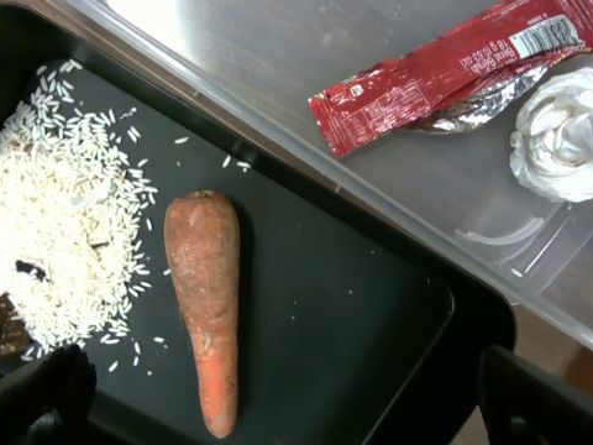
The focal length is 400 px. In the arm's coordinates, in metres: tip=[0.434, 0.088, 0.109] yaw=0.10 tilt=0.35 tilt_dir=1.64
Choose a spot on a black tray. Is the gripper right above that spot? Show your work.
Black tray: at (358, 309)
Going straight down, the gripper lands at: (280, 266)
Error right in the picture ≈ 0.042 m
Error up in the picture ≈ -0.024 m
Picture right, in the arm's axes = (cos(yaw), sin(yaw)) = (cos(0.10), sin(0.10)) = (0.995, 0.100)
Picture up, in the arm's axes = (-sin(yaw), cos(yaw)) = (-0.100, 0.995)
Move = error right · picture right + error up · picture up = 0.042 · (0.995, 0.100) + (-0.024) · (-0.100, 0.995) = (0.044, -0.020) m
New position = tip + move = (0.434, 0.088) + (0.044, -0.020) = (0.478, 0.068) m
Distance to move = √(0.044² + (-0.020)²) = 0.048 m
Lined up (within 0.02 m)? 0.048 ≥ 0.02, so no
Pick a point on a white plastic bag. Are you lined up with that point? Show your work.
White plastic bag: at (577, 134)
Going straight down, the gripper lands at: (280, 266)
Error right in the picture ≈ 0.119 m
Error up in the picture ≈ 0.064 m
Picture right, in the arm's axes = (cos(yaw), sin(yaw)) = (cos(0.10), sin(0.10)) = (0.995, 0.100)
Picture up, in the arm's axes = (-sin(yaw), cos(yaw)) = (-0.100, 0.995)
Move = error right · picture right + error up · picture up = 0.119 · (0.995, 0.100) + 0.064 · (-0.100, 0.995) = (0.112, 0.076) m
New position = tip + move = (0.434, 0.088) + (0.112, 0.076) = (0.546, 0.164) m
Distance to move = √(0.112² + 0.076²) = 0.135 m
Lined up (within 0.02 m)? 0.135 ≥ 0.02, so no
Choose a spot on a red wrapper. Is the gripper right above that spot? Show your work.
Red wrapper: at (457, 74)
Going straight down, the gripper lands at: (280, 266)
Error right in the picture ≈ 0.076 m
Error up in the picture ≈ 0.091 m
Picture right, in the arm's axes = (cos(yaw), sin(yaw)) = (cos(0.10), sin(0.10)) = (0.995, 0.100)
Picture up, in the arm's axes = (-sin(yaw), cos(yaw)) = (-0.100, 0.995)
Move = error right · picture right + error up · picture up = 0.076 · (0.995, 0.100) + 0.091 · (-0.100, 0.995) = (0.067, 0.098) m
New position = tip + move = (0.434, 0.088) + (0.067, 0.098) = (0.501, 0.186) m
Distance to move = √(0.067² + 0.098²) = 0.119 m
Lined up (within 0.02 m)? 0.119 ≥ 0.02, so no
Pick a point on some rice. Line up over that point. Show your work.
Rice: at (37, 260)
Going straight down, the gripper lands at: (280, 266)
Error right in the picture ≈ -0.123 m
Error up in the picture ≈ 0.002 m
Picture right, in the arm's axes = (cos(yaw), sin(yaw)) = (cos(0.10), sin(0.10)) = (0.995, 0.100)
Picture up, in the arm's axes = (-sin(yaw), cos(yaw)) = (-0.100, 0.995)
Move = error right · picture right + error up · picture up = -0.123 · (0.995, 0.100) + 0.002 · (-0.100, 0.995) = (-0.123, -0.010) m
New position = tip + move = (0.434, 0.088) + (-0.123, -0.010) = (0.311, 0.078) m
Distance to move = √((-0.123)² + (-0.010)²) = 0.123 m
Lined up before moving (within 0.02 m)? 0.123 ≥ 0.02, so no
